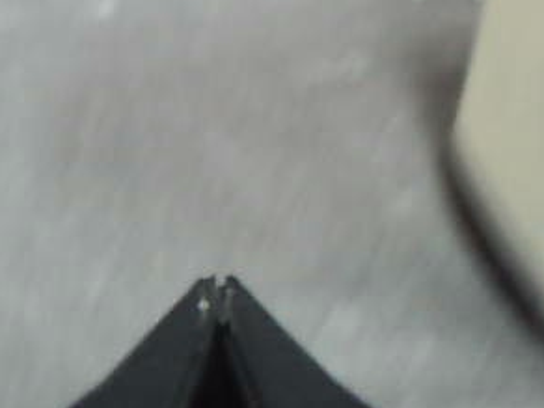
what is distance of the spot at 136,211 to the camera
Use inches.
Roughly 13.4in.

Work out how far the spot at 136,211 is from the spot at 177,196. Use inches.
Roughly 0.8in.

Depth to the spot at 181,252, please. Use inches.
Roughly 12.7in.

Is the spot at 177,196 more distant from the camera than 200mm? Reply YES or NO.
YES.

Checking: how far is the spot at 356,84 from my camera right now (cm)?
Roughly 42.9cm.

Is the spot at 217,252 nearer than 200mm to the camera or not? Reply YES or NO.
NO.

